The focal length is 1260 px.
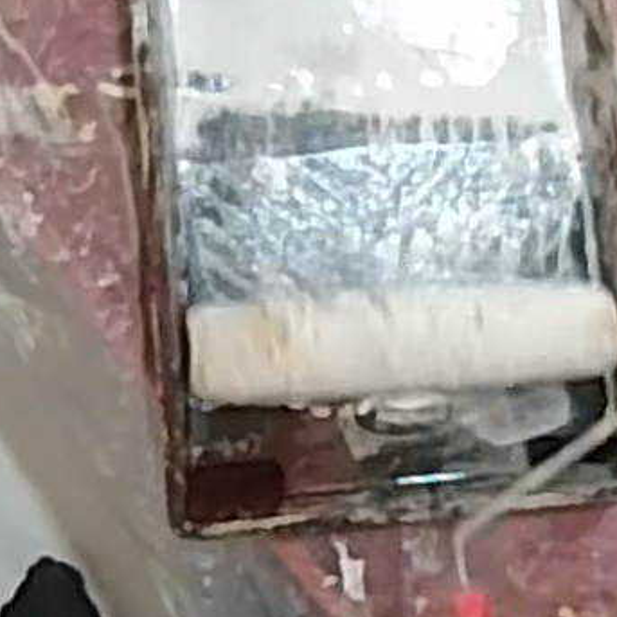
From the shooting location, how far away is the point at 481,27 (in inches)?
30.26

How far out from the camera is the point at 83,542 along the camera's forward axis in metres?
1.202

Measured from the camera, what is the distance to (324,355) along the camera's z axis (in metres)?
0.705

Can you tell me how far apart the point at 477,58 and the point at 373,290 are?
0.537 feet

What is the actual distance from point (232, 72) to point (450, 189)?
152 mm

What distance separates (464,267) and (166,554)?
10.19 inches

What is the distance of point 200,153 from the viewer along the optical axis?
753mm

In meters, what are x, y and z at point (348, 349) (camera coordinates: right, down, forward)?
(0.022, 0.022, 0.705)

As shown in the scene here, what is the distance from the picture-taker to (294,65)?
77.4cm

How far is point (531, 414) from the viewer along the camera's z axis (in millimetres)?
760

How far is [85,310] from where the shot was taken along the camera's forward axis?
76.9cm

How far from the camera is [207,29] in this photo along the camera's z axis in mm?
773

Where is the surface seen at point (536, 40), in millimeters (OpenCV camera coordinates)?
(141, -165, 764)

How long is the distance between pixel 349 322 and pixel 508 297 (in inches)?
3.60

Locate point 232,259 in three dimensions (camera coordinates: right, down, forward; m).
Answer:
(-0.045, -0.029, 0.753)

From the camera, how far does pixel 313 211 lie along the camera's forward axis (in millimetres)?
760

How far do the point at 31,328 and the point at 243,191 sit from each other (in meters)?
0.180

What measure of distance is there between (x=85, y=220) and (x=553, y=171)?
0.287 m
